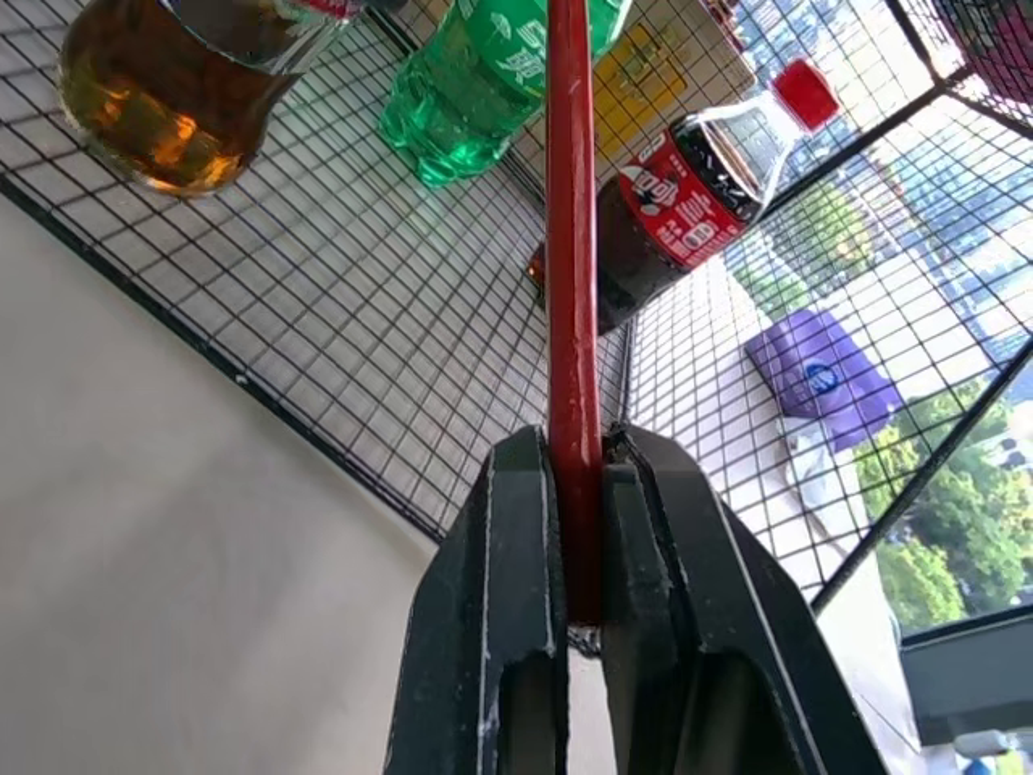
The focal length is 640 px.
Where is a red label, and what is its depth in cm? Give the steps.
Location: (672, 202)
Endpoints: (637, 155), (714, 252)
Span in the image = √((714 − 637)² + (252 − 155)²) = 124 px
Actual span ≈ 5.7 cm
Depth = focal length × actual span / span in the image = 640 × 5.7 / 124 = 29.4 cm
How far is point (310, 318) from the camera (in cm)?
21.2
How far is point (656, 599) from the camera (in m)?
0.064
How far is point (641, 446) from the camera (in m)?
0.086
